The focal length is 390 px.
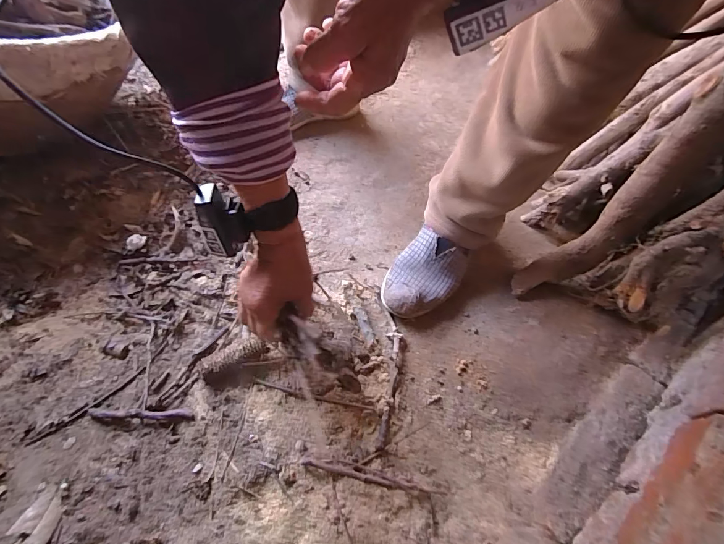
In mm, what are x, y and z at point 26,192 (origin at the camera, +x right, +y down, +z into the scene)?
(-523, -124, 604)

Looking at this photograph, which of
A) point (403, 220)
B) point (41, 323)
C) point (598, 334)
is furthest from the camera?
point (403, 220)

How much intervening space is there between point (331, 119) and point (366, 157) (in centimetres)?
12.4

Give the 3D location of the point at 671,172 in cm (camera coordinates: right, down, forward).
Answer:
(38.5, -12.4, 48.3)

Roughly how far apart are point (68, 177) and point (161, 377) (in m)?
0.392

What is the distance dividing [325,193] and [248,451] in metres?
0.396

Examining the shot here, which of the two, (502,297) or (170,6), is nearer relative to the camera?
(170,6)

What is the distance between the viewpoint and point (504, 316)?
1.788 feet

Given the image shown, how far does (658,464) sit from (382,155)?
0.583 metres

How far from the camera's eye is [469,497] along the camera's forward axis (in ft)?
1.340

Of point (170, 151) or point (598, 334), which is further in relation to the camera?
point (170, 151)

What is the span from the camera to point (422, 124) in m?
0.778

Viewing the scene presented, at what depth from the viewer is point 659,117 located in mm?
551

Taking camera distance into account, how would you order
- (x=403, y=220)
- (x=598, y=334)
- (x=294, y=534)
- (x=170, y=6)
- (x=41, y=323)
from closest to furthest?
(x=170, y=6), (x=294, y=534), (x=41, y=323), (x=598, y=334), (x=403, y=220)

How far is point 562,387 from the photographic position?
1.601 feet

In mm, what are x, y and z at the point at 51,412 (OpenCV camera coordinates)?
(-340, 154, 425)

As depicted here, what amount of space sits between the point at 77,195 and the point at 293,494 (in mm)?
540

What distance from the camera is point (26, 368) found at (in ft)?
1.480

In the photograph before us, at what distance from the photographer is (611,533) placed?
333mm

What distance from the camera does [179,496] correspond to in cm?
39.2

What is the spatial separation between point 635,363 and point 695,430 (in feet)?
0.563

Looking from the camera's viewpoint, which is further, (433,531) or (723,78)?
(723,78)

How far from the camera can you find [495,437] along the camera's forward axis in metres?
0.446
